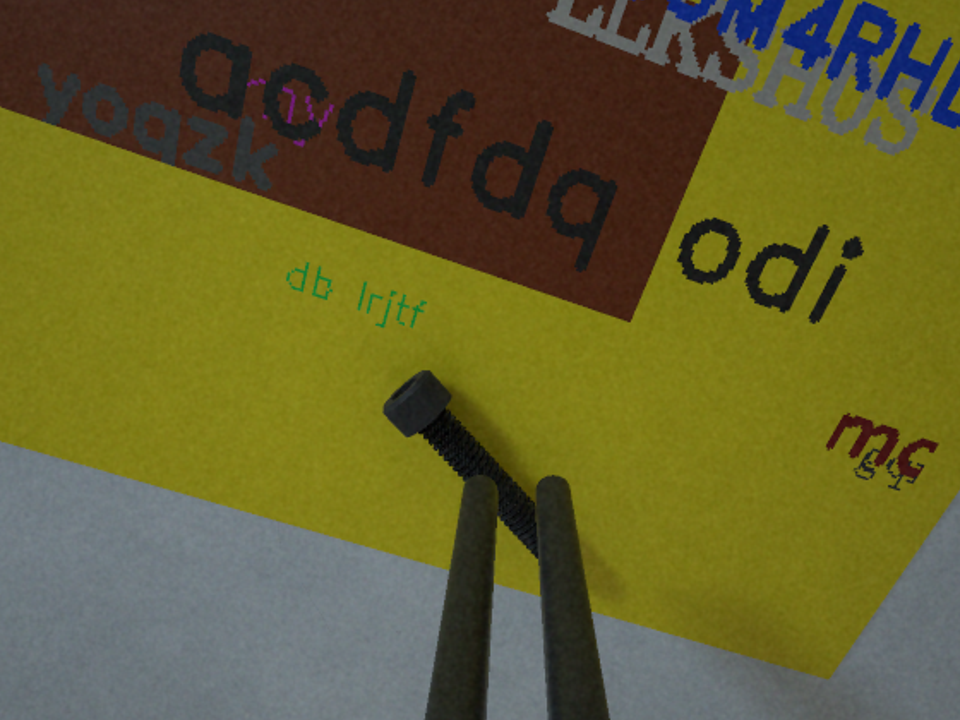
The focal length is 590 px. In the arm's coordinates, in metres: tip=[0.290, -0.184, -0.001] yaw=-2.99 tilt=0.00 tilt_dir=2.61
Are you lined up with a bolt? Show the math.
Bolt: at (460, 448)
Going straight down, the gripper lands at: (515, 421)
Offset right in the picture ≈ -0.013 m
Offset up in the picture ≈ -0.002 m
Picture right, in the arm's axes = (cos(yaw), sin(yaw)) = (cos(-2.99), sin(-2.99)) = (-0.989, -0.151)
Picture up, in the arm's axes = (-sin(yaw), cos(yaw)) = (0.151, -0.989)
Move = offset right · picture right + offset up · picture up = -0.013 · (-0.989, -0.151) + (-0.002) · (0.151, -0.989) = (0.013, 0.004) m
New position = tip + move = (0.290, -0.184) + (0.013, 0.004) = (0.303, -0.180) m
Distance to move = √(0.013² + 0.004²) = 0.014 m
Lined up (within 0.02 m)? 0.014 < 0.02, so yes
